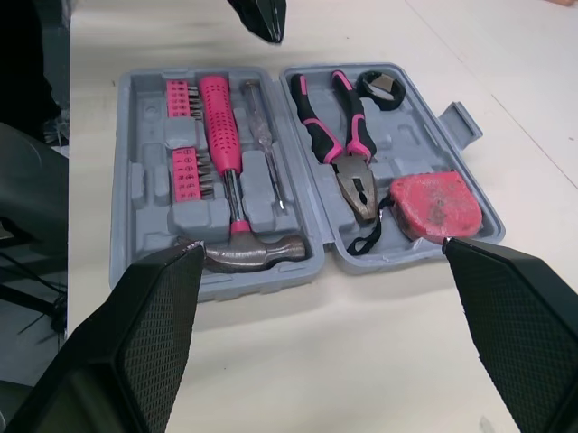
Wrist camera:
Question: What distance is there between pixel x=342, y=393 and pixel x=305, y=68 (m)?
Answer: 0.261 m

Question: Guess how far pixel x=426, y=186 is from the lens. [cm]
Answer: 25.2 cm

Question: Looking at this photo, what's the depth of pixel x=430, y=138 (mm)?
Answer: 290 mm

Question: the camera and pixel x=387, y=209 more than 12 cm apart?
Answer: yes

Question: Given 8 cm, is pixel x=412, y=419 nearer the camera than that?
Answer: no

